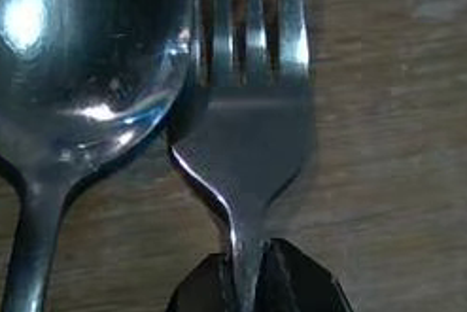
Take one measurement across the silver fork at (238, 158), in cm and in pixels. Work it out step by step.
Actual size ≈ 1.8 cm
Edges: (170, 146), (299, 169)
Size in pixels = √((299 - 170)² + (169 - 146)²) = 131 px
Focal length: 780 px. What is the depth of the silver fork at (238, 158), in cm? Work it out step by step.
Depth = focal length × actual size / size in pixels = 780 × 1.8 / 131 = 10.7 cm
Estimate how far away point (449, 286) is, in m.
0.112
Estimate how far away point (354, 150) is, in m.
0.121
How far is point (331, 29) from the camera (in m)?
0.132
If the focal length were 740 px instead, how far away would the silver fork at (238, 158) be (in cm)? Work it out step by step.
Depth = focal length × actual size / size in pixels = 740 × 1.8 / 131 = 10.2 cm
